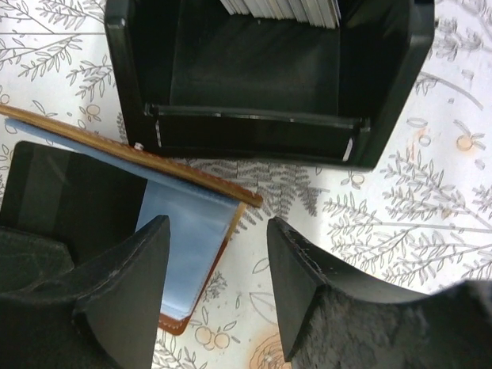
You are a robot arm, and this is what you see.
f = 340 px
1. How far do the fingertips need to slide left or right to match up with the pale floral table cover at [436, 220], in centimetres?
12.2 centimetres right
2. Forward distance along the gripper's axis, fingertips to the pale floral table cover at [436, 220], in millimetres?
roughly 24 millimetres
